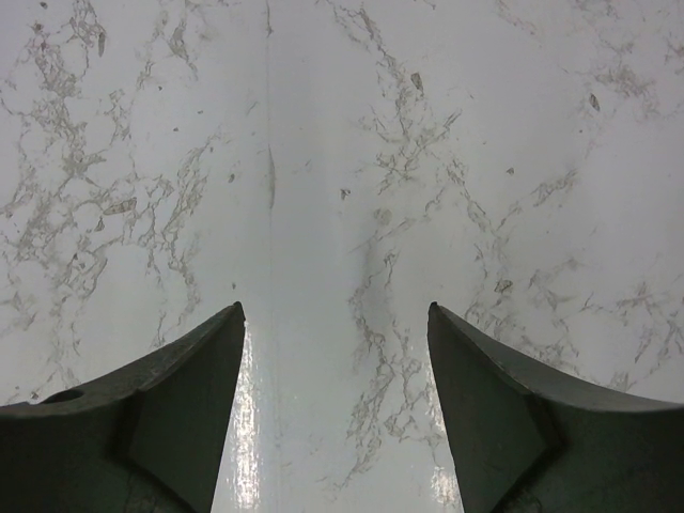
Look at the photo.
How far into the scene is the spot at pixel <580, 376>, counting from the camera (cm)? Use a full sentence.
The camera is separated from the spot at pixel <580, 376> by 27.5 cm.
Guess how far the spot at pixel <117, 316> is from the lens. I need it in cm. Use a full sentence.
The estimated depth of the spot at pixel <117, 316> from the camera is 29.9 cm.
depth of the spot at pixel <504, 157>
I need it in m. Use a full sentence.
Along the camera's viewing axis, the spot at pixel <504, 157> is 0.298 m out.
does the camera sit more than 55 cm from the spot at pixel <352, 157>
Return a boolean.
False
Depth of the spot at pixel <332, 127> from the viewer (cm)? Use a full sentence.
Measured from the camera, the spot at pixel <332, 127> is 30.9 cm away.
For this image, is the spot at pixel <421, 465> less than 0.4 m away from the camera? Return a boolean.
True
